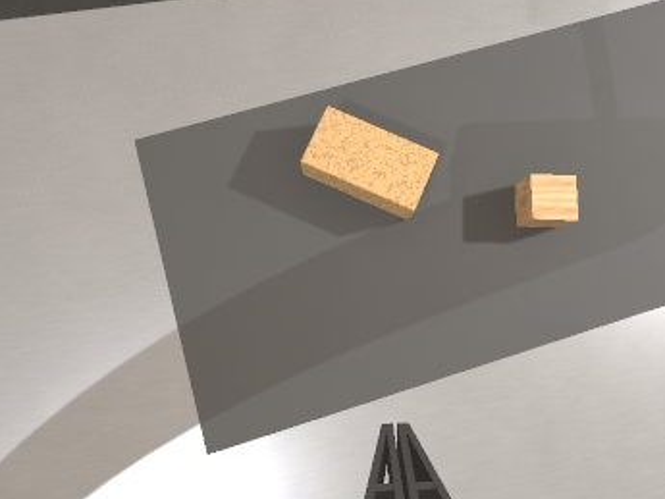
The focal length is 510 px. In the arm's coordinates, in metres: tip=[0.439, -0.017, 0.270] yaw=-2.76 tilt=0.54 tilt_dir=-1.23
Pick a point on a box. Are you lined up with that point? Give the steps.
Box: at (369, 162)
Where the gripper would land: (353, 347)
Error right in the picture ≈ 0.015 m
Error up in the picture ≈ 0.140 m
Picture right, in the arm's axes = (cos(yaw), sin(yaw)) = (cos(-2.76), sin(-2.76)) = (-0.928, -0.372)
Picture up, in the arm's axes = (-sin(yaw), cos(yaw)) = (0.372, -0.928)
Move = error right * picture right + error up * picture up = 0.015 * (-0.928, -0.372) + 0.140 * (0.372, -0.928) = (0.038, -0.136) m
New position = tip + move = (0.439, -0.017) + (0.038, -0.136) = (0.477, -0.153) m
Distance to move = sqrt(0.038^2 + (-0.136)^2) = 0.141 m
Lined up (within 0.02 m)? 0.141 >= 0.02, so no
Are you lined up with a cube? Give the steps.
Cube: at (546, 201)
Where the gripper would land: (353, 347)
Error right in the picture ≈ 0.153 m
Error up in the picture ≈ 0.107 m
Picture right, in the arm's axes = (cos(yaw), sin(yaw)) = (cos(-2.76), sin(-2.76)) = (-0.928, -0.372)
Picture up, in the arm's axes = (-sin(yaw), cos(yaw)) = (0.372, -0.928)
Move = error right * picture right + error up * picture up = 0.153 * (-0.928, -0.372) + 0.107 * (0.372, -0.928) = (-0.102, -0.156) m
New position = tip + move = (0.439, -0.017) + (-0.102, -0.156) = (0.337, -0.173) m
Distance to move = sqrt((-0.102)^2 + (-0.156)^2) = 0.186 m
Lined up (within 0.02 m)? 0.186 >= 0.02, so no
